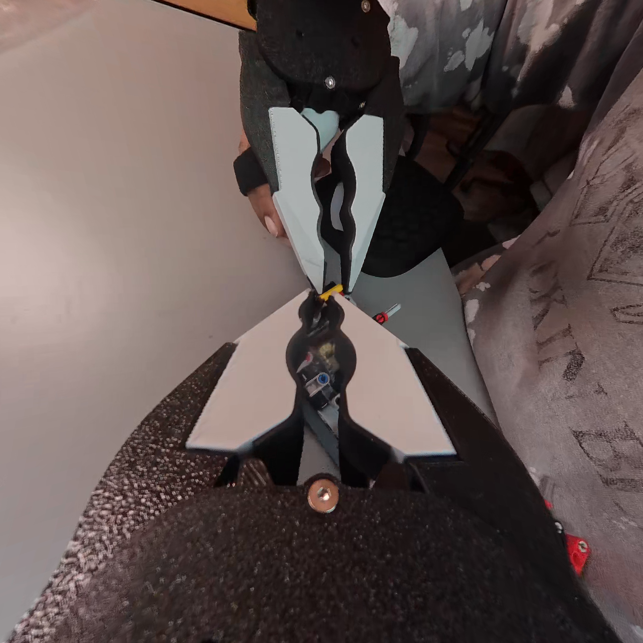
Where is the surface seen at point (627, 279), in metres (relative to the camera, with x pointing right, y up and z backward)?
(0.174, 0.024, -0.153)

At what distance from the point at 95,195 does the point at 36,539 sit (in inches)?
8.58

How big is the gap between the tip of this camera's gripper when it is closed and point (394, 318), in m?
0.104

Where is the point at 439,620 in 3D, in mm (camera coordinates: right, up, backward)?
(17, -42, -38)

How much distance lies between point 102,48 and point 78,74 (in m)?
0.060

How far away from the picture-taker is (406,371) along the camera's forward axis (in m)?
0.086

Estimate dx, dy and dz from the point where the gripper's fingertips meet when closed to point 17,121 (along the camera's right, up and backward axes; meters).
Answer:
(-0.246, 0.147, -0.066)

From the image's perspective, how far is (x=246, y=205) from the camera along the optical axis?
247mm

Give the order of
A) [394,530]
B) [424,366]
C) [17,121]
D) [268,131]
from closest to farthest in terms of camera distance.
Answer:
1. [394,530]
2. [424,366]
3. [268,131]
4. [17,121]

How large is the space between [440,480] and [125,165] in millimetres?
307

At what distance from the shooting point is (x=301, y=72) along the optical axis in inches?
5.43

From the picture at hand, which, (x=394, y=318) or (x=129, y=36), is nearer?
(x=394, y=318)

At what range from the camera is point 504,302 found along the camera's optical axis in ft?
0.734

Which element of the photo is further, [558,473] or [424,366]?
[558,473]

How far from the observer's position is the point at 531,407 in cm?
18.2

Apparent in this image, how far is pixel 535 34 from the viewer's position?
9.15 inches

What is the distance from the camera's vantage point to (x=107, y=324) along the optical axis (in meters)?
0.169

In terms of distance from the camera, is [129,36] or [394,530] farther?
[129,36]

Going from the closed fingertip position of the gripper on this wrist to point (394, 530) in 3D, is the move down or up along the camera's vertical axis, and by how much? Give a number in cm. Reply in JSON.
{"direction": "down", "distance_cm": 5.1}

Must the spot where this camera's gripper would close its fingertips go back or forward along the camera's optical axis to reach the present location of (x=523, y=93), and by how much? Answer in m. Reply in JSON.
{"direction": "forward", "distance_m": 0.112}

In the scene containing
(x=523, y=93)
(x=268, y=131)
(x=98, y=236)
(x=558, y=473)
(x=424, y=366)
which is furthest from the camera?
(x=523, y=93)

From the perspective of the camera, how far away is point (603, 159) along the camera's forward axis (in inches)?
7.24

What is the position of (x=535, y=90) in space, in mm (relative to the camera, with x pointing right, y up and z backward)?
(206, 222, -259)

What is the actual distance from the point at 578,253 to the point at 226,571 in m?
0.251

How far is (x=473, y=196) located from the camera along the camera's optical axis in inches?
70.93

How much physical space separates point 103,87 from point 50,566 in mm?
379

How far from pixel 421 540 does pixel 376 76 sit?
200 mm
